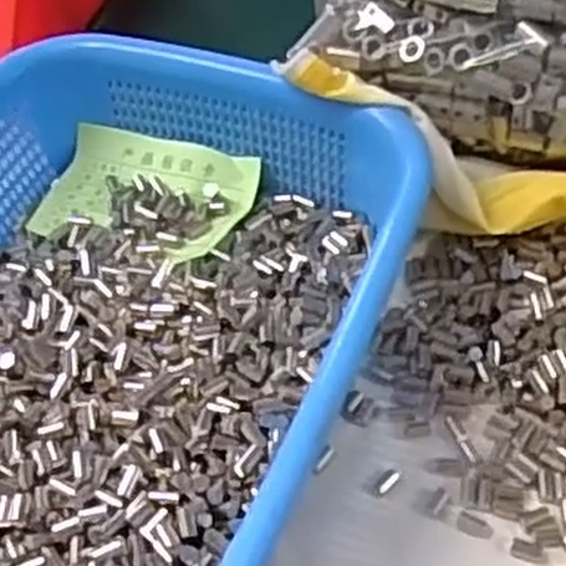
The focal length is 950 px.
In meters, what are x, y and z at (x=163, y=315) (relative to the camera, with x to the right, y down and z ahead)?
(-0.047, 0.013, 0.376)

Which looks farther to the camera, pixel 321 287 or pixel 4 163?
pixel 4 163

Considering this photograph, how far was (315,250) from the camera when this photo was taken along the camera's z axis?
406 mm

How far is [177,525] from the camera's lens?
1.036 ft

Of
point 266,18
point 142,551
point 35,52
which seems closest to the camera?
point 142,551

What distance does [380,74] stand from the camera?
39.6 centimetres

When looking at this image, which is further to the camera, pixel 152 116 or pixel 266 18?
pixel 266 18

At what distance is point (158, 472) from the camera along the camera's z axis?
0.330 meters

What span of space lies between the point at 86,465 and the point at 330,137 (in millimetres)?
168

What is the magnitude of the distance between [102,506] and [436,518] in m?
0.121

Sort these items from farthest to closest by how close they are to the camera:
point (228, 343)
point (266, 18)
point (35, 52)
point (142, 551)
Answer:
point (266, 18)
point (35, 52)
point (228, 343)
point (142, 551)

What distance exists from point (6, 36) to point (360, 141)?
194 millimetres

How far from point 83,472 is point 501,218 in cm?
19.4

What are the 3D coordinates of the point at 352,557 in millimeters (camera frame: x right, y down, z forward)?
(25, 100, 342)

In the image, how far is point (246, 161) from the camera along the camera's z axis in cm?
43.6

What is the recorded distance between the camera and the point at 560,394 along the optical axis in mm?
365

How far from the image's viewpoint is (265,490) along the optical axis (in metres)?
0.287

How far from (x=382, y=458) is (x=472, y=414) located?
40 millimetres

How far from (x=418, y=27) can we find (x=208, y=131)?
111mm

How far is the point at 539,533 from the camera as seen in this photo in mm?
341

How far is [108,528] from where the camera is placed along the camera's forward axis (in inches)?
12.54

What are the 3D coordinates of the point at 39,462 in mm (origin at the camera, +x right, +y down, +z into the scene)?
(-87, 64, 337)

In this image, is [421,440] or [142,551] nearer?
[142,551]
